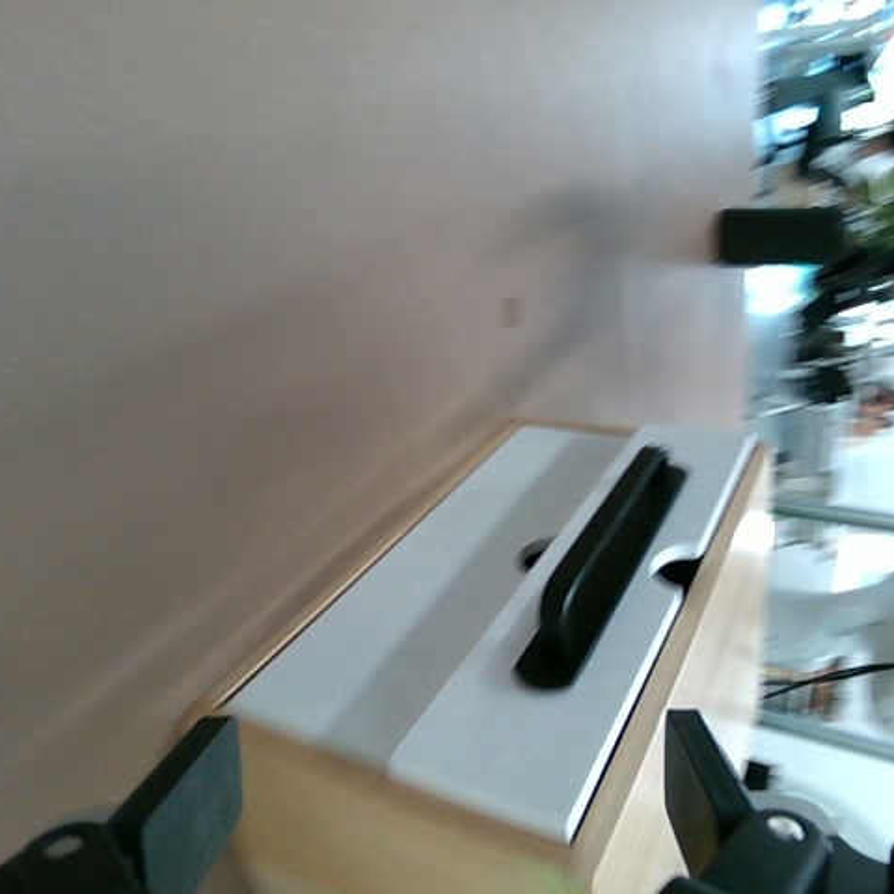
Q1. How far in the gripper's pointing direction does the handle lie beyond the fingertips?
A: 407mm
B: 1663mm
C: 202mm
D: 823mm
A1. C

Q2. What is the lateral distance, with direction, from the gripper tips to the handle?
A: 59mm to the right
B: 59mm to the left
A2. A

